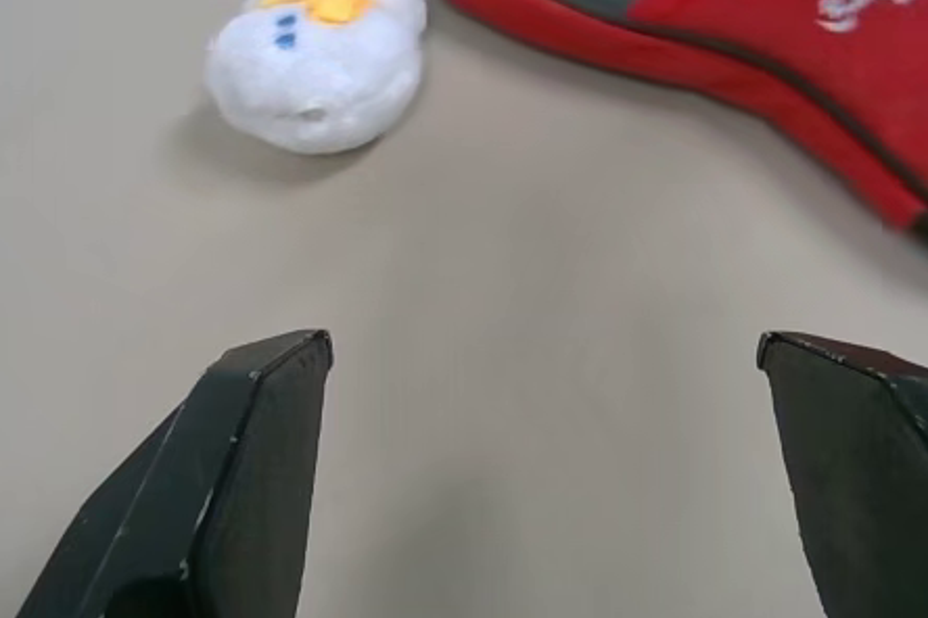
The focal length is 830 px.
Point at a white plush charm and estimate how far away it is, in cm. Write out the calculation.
Pixel: (316, 69)
Edge pixels: (212, 43), (420, 60)
Apparent size = √((420 - 212)² + (60 - 43)²) = 209 px
Actual size ≈ 5.2 cm
Distance from the camera = focal length · actual size / apparent size = 830 · 5.2 / 209 = 20.7 cm
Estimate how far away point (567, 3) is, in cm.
22.4
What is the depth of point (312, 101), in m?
0.201
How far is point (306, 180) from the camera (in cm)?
22.3
